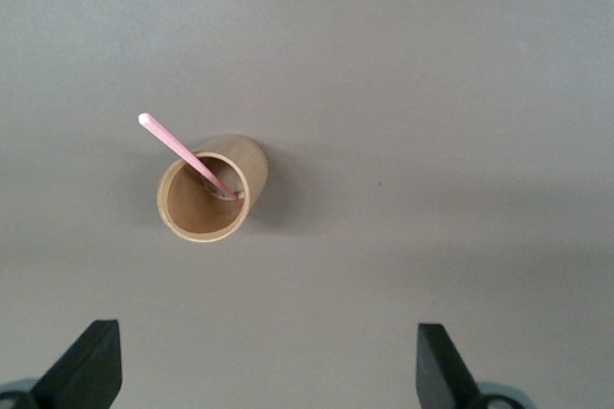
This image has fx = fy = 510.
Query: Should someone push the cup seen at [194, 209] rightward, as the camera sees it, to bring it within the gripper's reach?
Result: yes
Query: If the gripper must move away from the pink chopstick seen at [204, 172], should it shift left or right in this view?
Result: right
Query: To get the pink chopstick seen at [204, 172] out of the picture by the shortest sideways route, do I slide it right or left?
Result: left
